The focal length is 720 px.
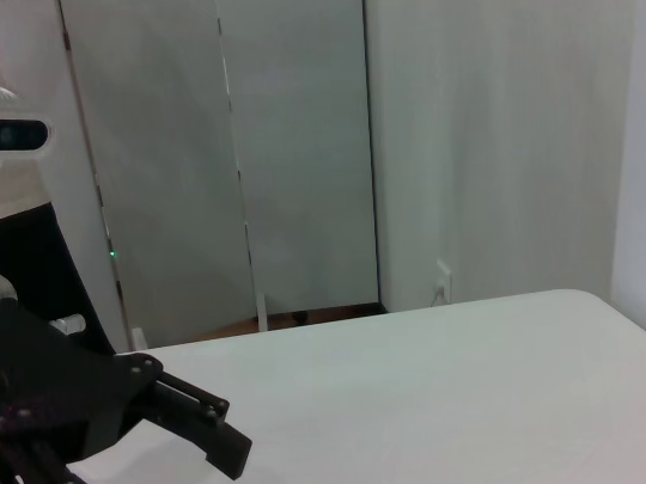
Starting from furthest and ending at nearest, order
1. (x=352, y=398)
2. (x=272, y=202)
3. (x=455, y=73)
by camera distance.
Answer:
(x=272, y=202), (x=455, y=73), (x=352, y=398)

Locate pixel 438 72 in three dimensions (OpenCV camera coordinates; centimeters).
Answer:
(19.7, -29.0, 124.3)

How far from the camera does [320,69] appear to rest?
165.7 centimetres

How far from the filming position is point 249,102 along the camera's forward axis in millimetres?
1698

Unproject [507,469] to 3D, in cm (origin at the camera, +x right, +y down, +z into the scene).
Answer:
(12.2, 15.0, 47.5)

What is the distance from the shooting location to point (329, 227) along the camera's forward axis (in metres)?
1.817

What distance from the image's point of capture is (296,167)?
1.759m

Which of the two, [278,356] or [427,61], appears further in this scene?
[427,61]

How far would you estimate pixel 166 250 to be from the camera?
6.104 ft

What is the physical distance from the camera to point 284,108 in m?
1.698

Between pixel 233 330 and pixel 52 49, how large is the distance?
81.1 centimetres

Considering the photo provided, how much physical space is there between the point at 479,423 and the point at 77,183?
4.603ft

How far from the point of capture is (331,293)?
1.887m

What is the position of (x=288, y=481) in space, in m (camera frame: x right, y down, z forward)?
(-0.022, 0.157, 0.476)

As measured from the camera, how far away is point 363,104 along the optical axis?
1.691 m

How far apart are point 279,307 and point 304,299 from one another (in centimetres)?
7.1

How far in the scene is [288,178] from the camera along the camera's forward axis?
1770mm

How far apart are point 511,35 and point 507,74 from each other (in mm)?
53

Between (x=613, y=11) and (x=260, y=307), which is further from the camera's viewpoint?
(x=260, y=307)

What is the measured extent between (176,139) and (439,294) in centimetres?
75.1

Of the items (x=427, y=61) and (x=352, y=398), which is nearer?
(x=352, y=398)

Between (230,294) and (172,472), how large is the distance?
1418 millimetres

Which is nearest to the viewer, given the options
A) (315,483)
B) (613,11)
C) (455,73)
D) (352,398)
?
(315,483)
